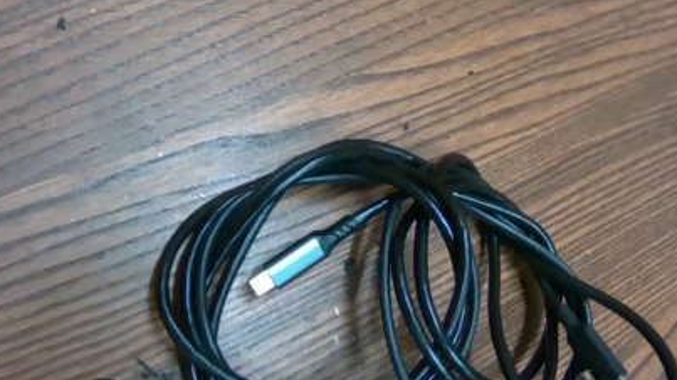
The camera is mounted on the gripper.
I wonder if the silver-tipped plug is further away from the camera than pixel (523,338). Return a boolean. False
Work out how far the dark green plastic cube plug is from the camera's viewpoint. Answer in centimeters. There isn't a dark green plastic cube plug in this view.
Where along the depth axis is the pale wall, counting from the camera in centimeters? I'd need a view that shows the pale wall, and this one doesn't.
